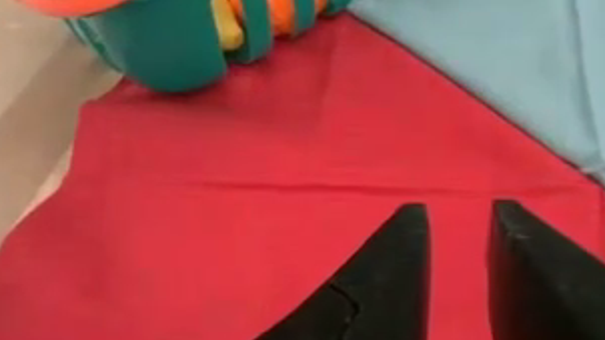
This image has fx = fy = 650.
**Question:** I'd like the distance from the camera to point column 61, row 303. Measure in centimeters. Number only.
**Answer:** 23.9

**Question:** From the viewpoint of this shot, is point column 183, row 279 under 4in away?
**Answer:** no

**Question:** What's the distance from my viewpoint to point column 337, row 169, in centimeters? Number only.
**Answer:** 26.9

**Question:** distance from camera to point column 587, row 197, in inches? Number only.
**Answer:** 9.3

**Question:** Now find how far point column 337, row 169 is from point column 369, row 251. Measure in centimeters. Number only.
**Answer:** 18.5

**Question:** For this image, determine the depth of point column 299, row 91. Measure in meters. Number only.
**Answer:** 0.307

